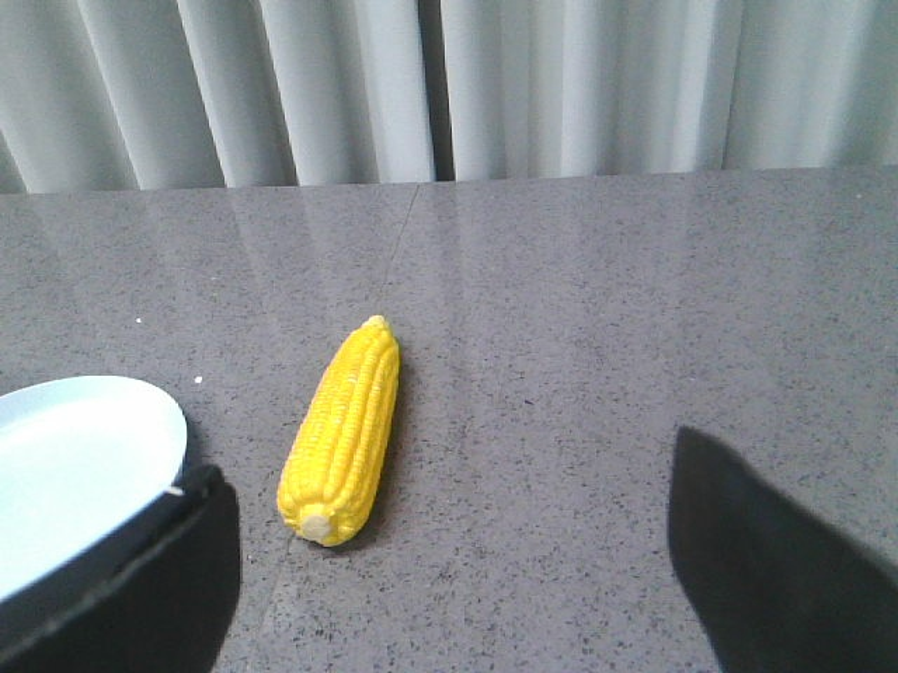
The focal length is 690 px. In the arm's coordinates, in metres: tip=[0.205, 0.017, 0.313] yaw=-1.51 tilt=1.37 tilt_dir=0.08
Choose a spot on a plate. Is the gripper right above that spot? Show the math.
Plate: at (91, 445)
Where the gripper would land: below the image
Offset right in the image ≈ -0.248 m
Offset up in the image ≈ 0.244 m
Image right, in the arm's axes = (cos(yaw), sin(yaw)) = (cos(-1.51), sin(-1.51)) = (0.061, -0.998)
Image up, in the arm's axes = (-sin(yaw), cos(yaw)) = (0.998, 0.061)
Move = offset right × image right + offset up × image up = -0.248 × (0.061, -0.998) + 0.244 × (0.998, 0.061) = (0.228, 0.262) m
New position = tip + move = (0.205, 0.017) + (0.228, 0.262) = (0.433, 0.279) m
Distance to move = √(0.228² + 0.262²) = 0.347 m
Lined up (within 0.02 m)? 0.347 ≥ 0.02, so no
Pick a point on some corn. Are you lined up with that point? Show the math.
Corn: at (334, 461)
Where the gripper would land: below the image
Offset right in the image ≈ -0.077 m
Offset up in the image ≈ 0.173 m
Image right, in the arm's axes = (cos(yaw), sin(yaw)) = (cos(-1.51), sin(-1.51)) = (0.061, -0.998)
Image up, in the arm's axes = (-sin(yaw), cos(yaw)) = (0.998, 0.061)
Move = offset right × image right + offset up × image up = -0.077 × (0.061, -0.998) + 0.173 × (0.998, 0.061) = (0.168, 0.087) m
New position = tip + move = (0.205, 0.017) + (0.168, 0.087) = (0.373, 0.104) m
Distance to move = √(0.168² + 0.087²) = 0.189 m
Lined up (within 0.02 m)? 0.189 ≥ 0.02, so no
